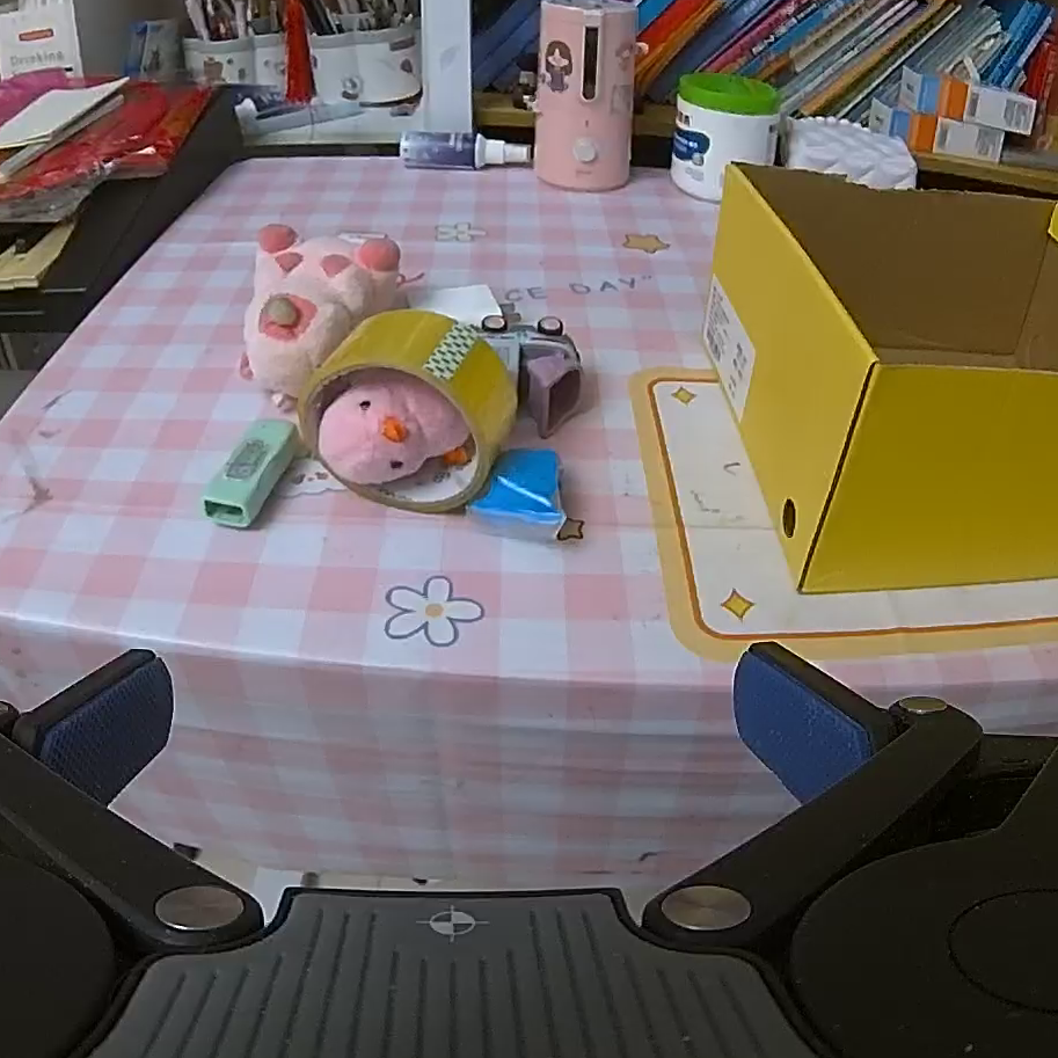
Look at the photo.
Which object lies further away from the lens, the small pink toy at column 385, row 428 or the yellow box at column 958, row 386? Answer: the small pink toy
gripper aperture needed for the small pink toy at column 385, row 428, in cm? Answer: 4.6 centimetres
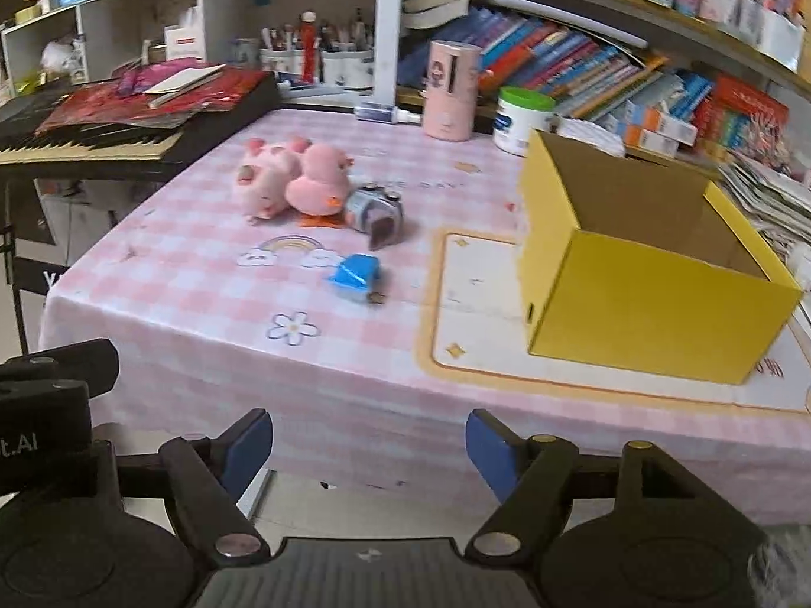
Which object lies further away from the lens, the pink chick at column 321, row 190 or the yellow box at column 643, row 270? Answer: the pink chick
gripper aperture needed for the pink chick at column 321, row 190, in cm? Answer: 5.2 centimetres
